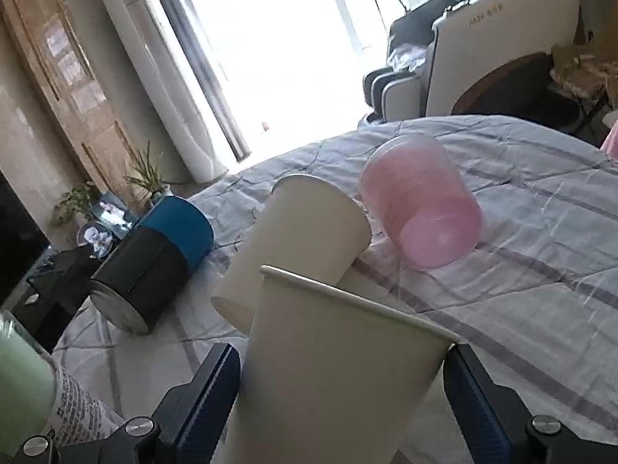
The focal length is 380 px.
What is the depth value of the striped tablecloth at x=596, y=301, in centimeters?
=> About 16.1 centimeters
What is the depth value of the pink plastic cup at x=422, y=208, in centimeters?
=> About 19.7 centimeters
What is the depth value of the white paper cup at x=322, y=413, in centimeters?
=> About 9.7 centimeters
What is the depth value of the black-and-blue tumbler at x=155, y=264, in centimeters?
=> About 26.9 centimeters
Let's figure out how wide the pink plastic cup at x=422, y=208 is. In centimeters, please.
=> About 5.4 centimeters
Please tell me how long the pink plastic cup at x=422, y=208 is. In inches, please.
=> About 3.3 inches
